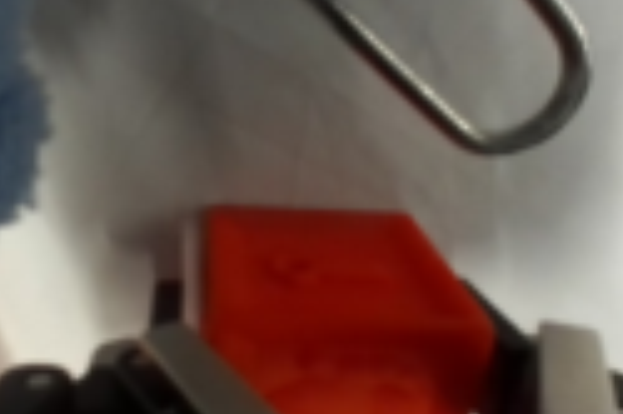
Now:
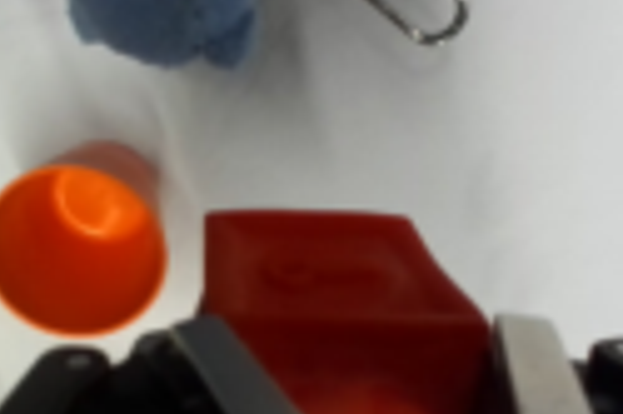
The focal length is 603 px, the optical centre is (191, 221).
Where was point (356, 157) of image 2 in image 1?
hidden
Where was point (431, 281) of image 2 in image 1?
on the gripper
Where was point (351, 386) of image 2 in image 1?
moved
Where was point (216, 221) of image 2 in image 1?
on the gripper
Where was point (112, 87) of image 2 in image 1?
out of view
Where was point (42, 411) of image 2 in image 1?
on the gripper
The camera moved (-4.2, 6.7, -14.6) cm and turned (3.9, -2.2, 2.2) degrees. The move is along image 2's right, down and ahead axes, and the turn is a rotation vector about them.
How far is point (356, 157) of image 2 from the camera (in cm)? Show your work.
Match in image 1: hidden, so can't triangulate
Depth ≈ 30.9 cm
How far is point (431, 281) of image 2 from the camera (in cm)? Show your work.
Match in image 1: it moves with the camera, so can't triangulate
Depth ≈ 12.8 cm
